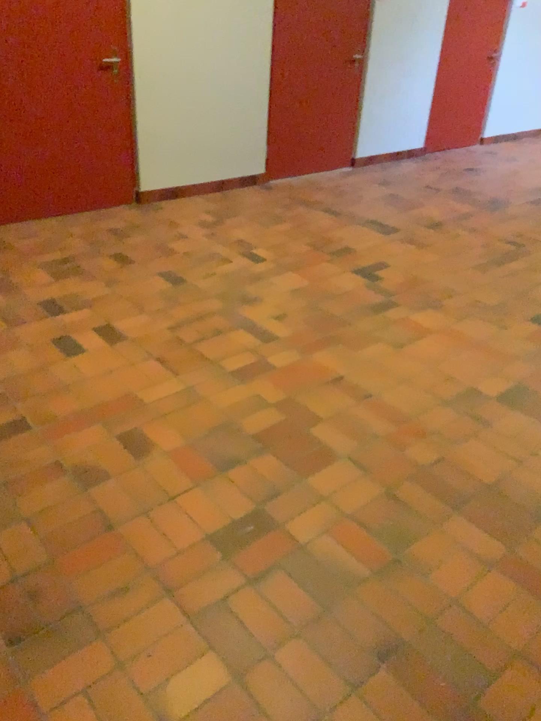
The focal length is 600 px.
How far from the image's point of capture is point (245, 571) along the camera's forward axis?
5.71 feet

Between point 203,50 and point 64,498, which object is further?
point 203,50

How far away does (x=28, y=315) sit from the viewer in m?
3.02

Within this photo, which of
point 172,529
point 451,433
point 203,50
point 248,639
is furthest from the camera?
point 203,50

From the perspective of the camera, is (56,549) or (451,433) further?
(451,433)

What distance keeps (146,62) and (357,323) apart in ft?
8.38

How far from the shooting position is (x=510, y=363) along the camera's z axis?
288 cm

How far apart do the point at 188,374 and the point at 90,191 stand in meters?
2.38

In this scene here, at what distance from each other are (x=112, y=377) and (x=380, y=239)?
8.12ft

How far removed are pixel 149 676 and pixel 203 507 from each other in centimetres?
58

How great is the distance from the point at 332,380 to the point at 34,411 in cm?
124

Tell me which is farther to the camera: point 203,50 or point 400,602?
point 203,50

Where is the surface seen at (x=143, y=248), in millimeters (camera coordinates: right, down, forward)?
(-812, -678, 3902)

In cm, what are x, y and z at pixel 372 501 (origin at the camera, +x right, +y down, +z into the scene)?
(34, 50, 203)

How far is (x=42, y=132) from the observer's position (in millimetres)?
4020

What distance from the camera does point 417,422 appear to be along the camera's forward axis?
2432 mm

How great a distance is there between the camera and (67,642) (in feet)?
4.99

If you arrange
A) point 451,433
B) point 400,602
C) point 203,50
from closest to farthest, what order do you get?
1. point 400,602
2. point 451,433
3. point 203,50

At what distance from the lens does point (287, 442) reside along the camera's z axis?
2275 mm

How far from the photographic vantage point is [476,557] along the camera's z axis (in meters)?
1.84

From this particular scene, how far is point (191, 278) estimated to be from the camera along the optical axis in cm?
353

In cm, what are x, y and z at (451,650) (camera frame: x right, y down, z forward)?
(47, 78, 157)

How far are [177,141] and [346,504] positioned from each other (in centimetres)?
356
